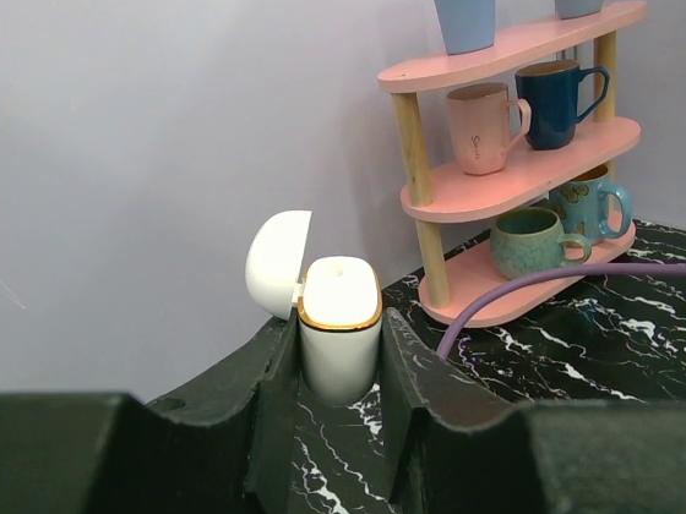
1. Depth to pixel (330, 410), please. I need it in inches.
24.5 in
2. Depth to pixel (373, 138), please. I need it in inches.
29.0 in
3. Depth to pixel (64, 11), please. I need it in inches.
19.3 in
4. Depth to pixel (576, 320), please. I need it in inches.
25.8 in
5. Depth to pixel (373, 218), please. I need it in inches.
30.9 in
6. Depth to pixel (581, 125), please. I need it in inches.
29.9 in
